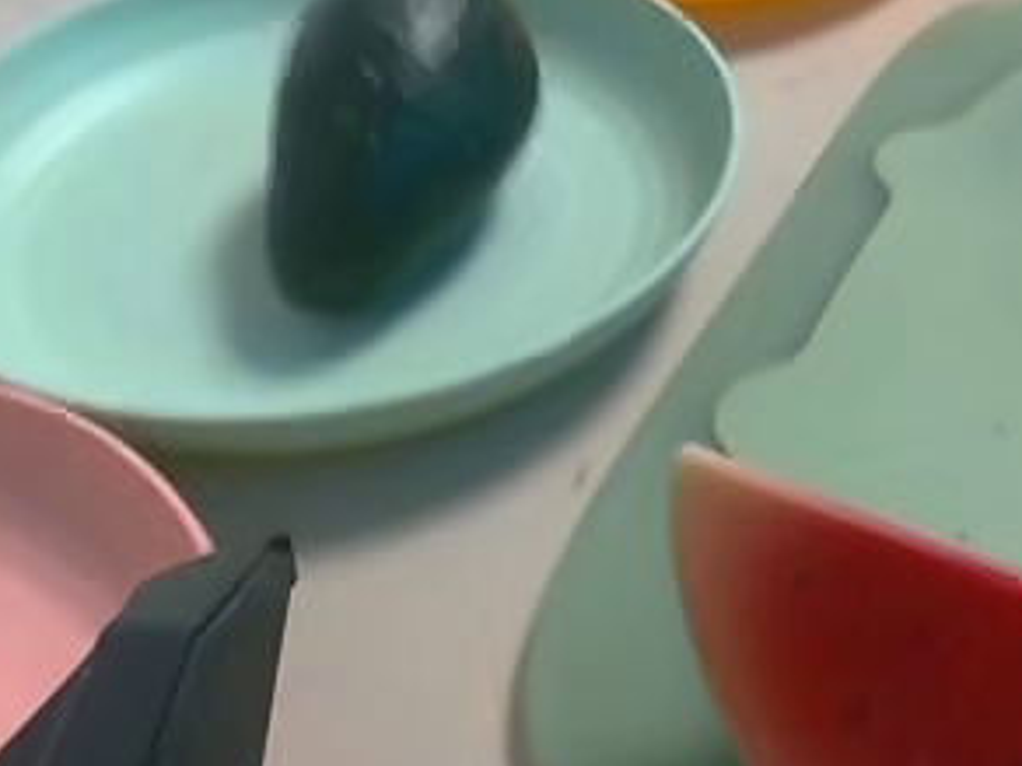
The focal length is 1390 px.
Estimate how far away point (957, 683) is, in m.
0.17
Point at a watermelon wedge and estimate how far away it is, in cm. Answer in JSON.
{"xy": [894, 673], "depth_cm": 17.3}
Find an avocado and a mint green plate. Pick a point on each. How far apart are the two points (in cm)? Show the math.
Avocado: pixel (411, 78), depth ≈ 29.7 cm
Mint green plate: pixel (68, 218), depth ≈ 34.4 cm
Offset across the image ≈ 9.3 cm
Depth offset = 34.4 − 29.7 = 4.7 cm
Distance = √(offset across the image² + depth offset²) = √(9.3² + 4.7²) = 10.4 cm
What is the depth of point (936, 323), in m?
0.30
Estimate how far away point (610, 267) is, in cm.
31.9
